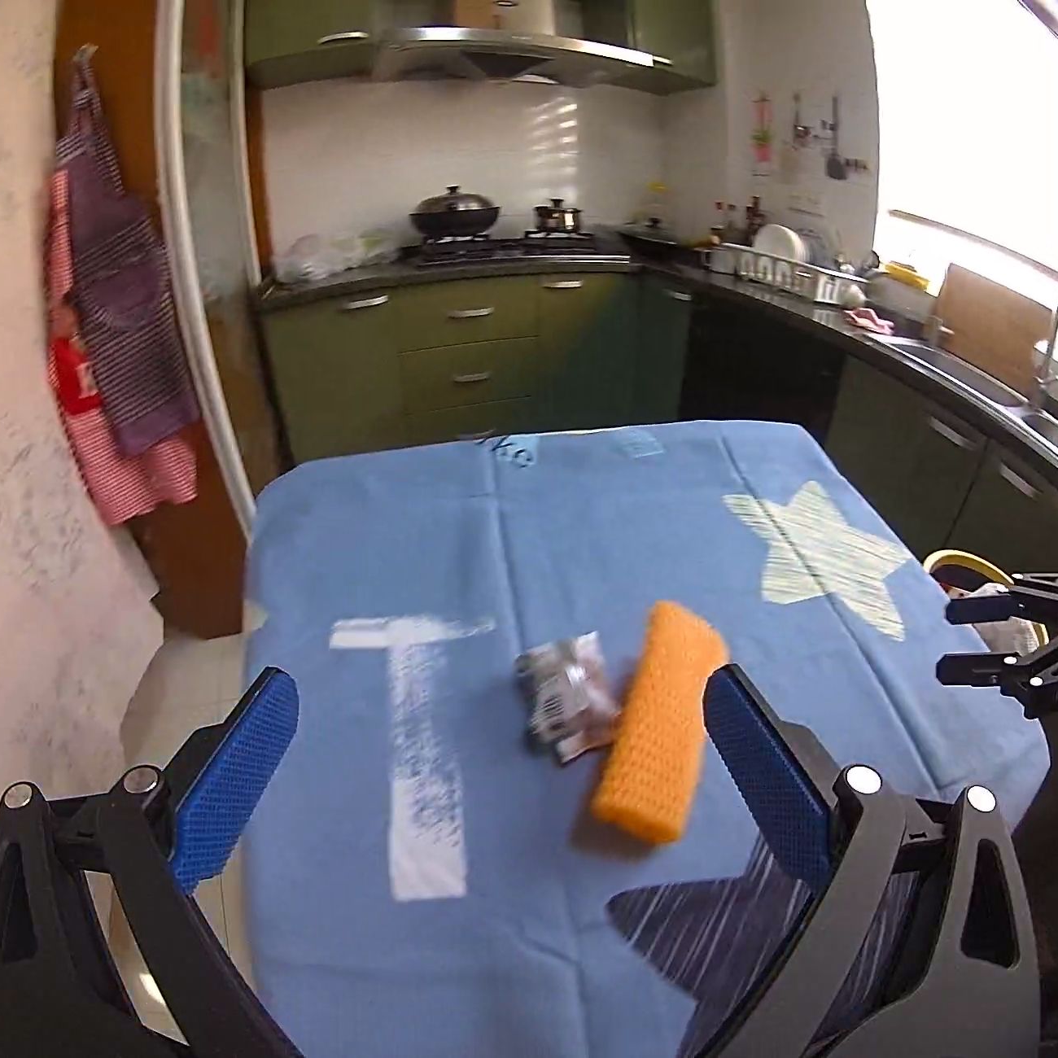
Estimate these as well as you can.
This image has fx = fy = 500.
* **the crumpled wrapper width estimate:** 0.048 m.
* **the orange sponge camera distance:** 0.235 m.
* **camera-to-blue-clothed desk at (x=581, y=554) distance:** 0.409 m.
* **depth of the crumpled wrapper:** 0.264 m.
